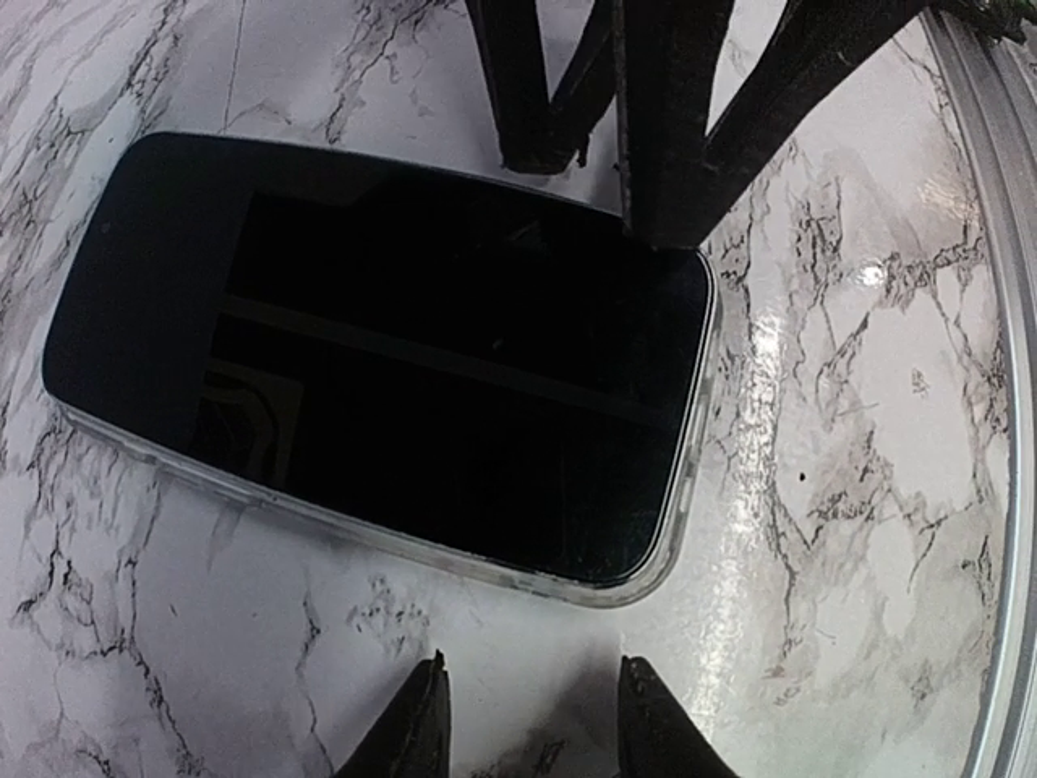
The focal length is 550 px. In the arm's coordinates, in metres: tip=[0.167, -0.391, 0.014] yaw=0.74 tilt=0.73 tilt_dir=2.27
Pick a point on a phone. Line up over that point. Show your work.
Phone: pixel (438, 363)
Spot straight below the gripper: (533, 680)
Error right in the picture: about -0.016 m
Error up in the picture: about 0.058 m
Picture right, in the arm's axes = (cos(yaw), sin(yaw)) = (cos(0.74), sin(0.74)) = (0.738, 0.674)
Picture up, in the arm's axes = (-sin(yaw), cos(yaw)) = (-0.674, 0.738)
Move = error right * picture right + error up * picture up = -0.016 * (0.738, 0.674) + 0.058 * (-0.674, 0.738) = (-0.051, 0.032) m
Goal = tip + move = (0.167, -0.391) + (-0.051, 0.032) = (0.116, -0.359) m
Distance to move = sqrt((-0.051)^2 + 0.032^2) = 0.060 m
Lined up before moving (within 0.02 m)? 0.060 >= 0.02, so no
